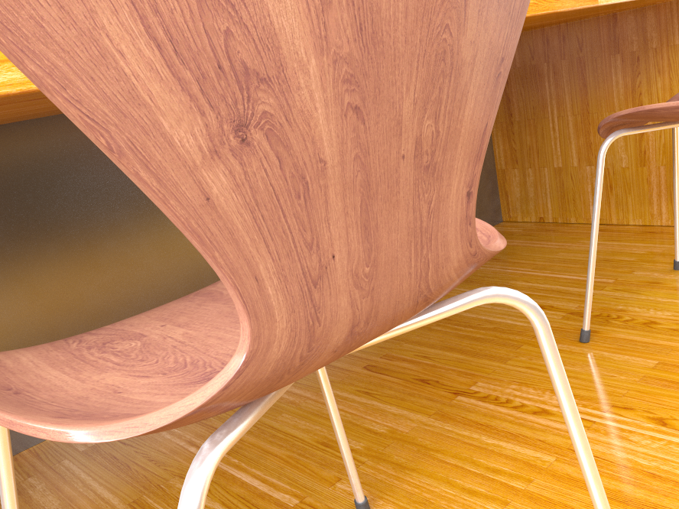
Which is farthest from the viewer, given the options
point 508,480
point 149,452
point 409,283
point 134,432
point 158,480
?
point 149,452

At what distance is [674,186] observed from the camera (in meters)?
1.37

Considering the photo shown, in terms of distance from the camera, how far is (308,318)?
1.14ft

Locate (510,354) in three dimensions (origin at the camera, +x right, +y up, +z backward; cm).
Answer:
(31, -18, -121)

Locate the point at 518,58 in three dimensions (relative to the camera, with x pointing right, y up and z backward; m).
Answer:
(0.51, 0.56, -1.93)

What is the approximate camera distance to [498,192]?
212 centimetres

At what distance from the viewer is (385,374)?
4.04 ft

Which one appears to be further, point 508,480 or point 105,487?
point 105,487

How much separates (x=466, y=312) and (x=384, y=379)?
0.32m

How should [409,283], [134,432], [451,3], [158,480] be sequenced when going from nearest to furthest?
[134,432], [451,3], [409,283], [158,480]

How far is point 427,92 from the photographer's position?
370mm

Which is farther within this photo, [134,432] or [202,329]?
[202,329]

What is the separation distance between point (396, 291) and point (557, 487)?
22.0 inches

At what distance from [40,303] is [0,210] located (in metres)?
0.18

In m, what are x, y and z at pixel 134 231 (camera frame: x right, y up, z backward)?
(-0.40, 0.04, -1.33)

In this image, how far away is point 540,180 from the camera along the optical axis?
6.55 ft

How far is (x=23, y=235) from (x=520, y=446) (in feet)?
2.93

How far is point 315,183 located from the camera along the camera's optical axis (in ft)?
1.08

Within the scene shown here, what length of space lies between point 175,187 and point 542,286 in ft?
4.38

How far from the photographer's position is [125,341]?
51 cm

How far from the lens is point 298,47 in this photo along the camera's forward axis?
301mm

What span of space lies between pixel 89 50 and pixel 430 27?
0.18 metres

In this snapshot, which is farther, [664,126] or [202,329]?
[664,126]
